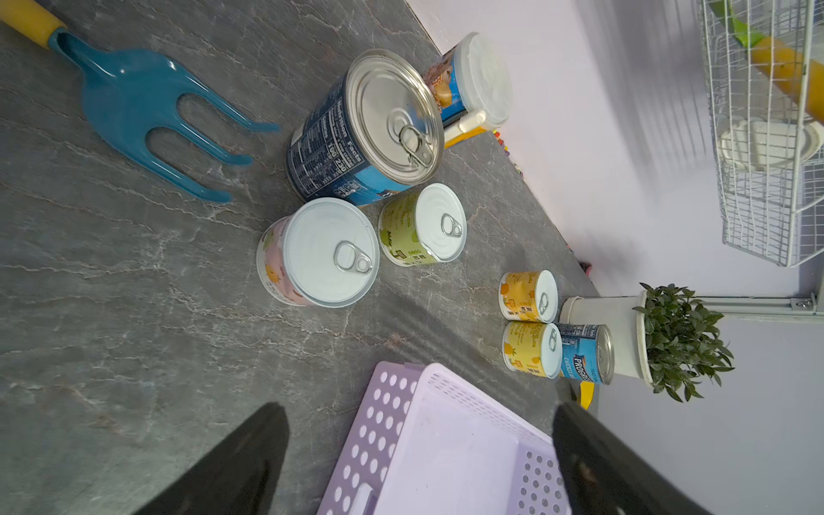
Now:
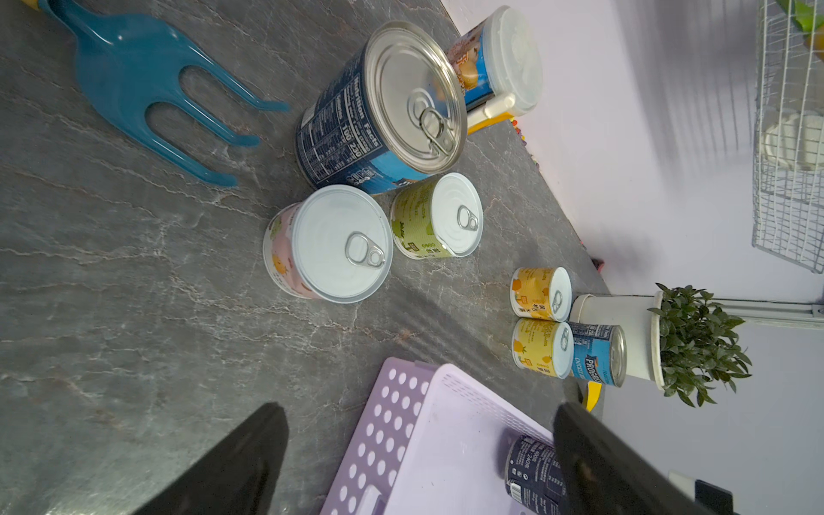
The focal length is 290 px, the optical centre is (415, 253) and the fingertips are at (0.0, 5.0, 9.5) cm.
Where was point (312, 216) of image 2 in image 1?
[301, 227]
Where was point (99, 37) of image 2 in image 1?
[103, 70]
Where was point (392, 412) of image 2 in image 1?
[384, 412]
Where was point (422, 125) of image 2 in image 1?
[402, 141]
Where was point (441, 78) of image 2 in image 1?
[419, 98]
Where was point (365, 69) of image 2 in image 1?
[347, 93]
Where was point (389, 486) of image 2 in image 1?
[381, 482]
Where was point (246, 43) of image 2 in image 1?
[239, 70]
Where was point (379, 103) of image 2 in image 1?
[360, 122]
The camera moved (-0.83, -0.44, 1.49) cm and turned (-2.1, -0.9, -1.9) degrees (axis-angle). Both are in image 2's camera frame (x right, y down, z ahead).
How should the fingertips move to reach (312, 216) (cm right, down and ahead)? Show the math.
Match in image 1: (301, 227)
Lens distortion: small
Corrected for the turn = (301, 227) rotated by (2.1, 0.9, 1.9) degrees = (307, 213)
Disparity in x = 307 - 312 = -5 px, too small to triangulate
Estimated depth: about 18.2 cm
Right of the camera = (x - centre x) * depth / focal length = (312 - 415) * 18.2 / 290 = -6.5 cm
Down from the camera = (y - centre y) * depth / focal length = (216 - 253) * 18.2 / 290 = -2.3 cm
Offset = (right, down, depth) - fingertips = (-6.5, -2.3, 18.2) - (0.0, 5.0, 9.5) = (-6.5, -7.3, 8.7) cm
Between the fingers? no
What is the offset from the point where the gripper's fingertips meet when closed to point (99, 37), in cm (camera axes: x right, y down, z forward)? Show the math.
Match in image 1: (103, 70)
Lens distortion: small
Corrected for the turn = (103, 70) rotated by (2.1, 0.9, 1.9) degrees = (112, 48)
Disparity in x = 112 - 99 = 13 px
Pixels from centre = 112 - 415 = -303 px
Depth = (focal length * move right - pixels from centre * move ahead) / disparity = (290 * (-0.83) - (-303) * 1.49) / 13 = (-240.7 - (-451.47)) / 13 = 210.77 / 13 = 16.2 cm
Right of the camera: about -17.8 cm
Down from the camera: about -11.4 cm
Offset = (right, down, depth) - fingertips = (-17.8, -11.4, 16.2) - (0.0, 5.0, 9.5) = (-17.8, -16.4, 6.7) cm
Between the fingers? no
